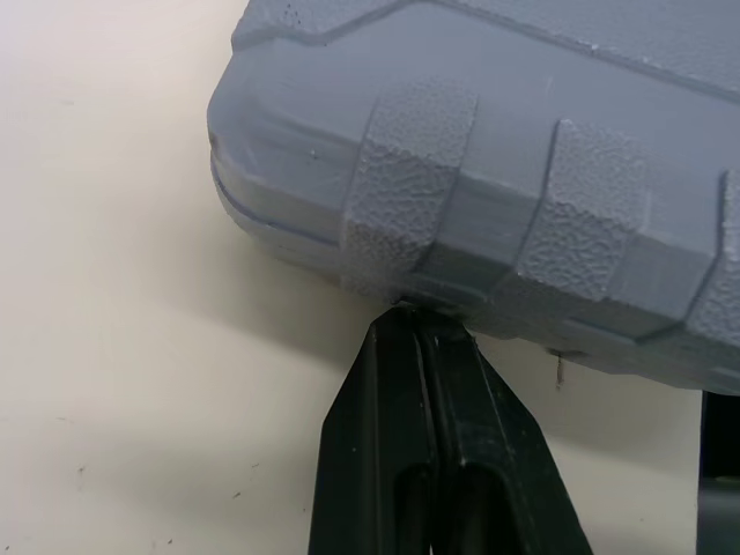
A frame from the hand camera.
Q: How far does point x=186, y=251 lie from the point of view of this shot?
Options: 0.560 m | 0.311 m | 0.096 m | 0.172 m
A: 0.096 m
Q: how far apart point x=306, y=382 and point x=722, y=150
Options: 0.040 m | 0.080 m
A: 0.080 m
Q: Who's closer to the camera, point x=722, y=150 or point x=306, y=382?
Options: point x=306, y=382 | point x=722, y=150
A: point x=722, y=150
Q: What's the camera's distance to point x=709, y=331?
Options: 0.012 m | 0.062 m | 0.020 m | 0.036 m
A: 0.062 m
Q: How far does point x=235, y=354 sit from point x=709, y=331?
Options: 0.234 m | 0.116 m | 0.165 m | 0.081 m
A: 0.081 m
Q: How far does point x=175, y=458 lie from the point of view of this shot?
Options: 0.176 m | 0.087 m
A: 0.087 m
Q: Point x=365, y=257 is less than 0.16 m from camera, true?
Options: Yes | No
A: Yes
